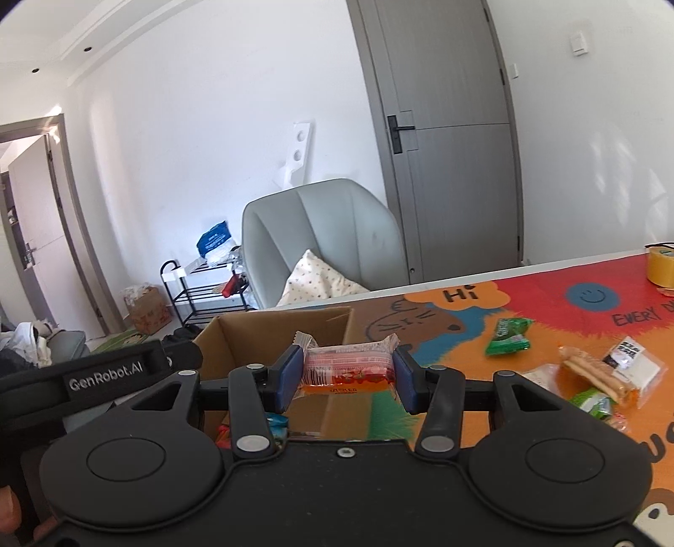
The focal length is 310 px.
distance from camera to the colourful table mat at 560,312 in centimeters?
around 36 centimeters
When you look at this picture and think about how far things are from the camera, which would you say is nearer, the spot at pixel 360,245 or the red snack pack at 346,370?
the red snack pack at 346,370
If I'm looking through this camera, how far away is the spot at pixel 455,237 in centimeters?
around 188 centimeters
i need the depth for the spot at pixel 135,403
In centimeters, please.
around 7 centimeters
